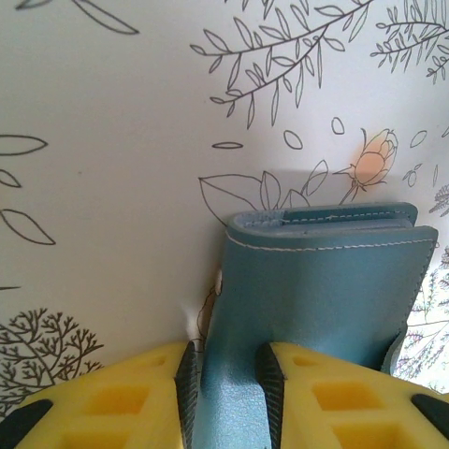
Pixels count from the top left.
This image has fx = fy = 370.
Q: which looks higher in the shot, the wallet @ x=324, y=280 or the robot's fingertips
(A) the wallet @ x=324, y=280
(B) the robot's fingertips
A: (A) the wallet @ x=324, y=280
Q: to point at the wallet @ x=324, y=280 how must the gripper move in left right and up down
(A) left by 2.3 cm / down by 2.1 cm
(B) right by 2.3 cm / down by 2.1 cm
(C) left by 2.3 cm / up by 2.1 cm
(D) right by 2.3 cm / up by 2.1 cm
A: (D) right by 2.3 cm / up by 2.1 cm
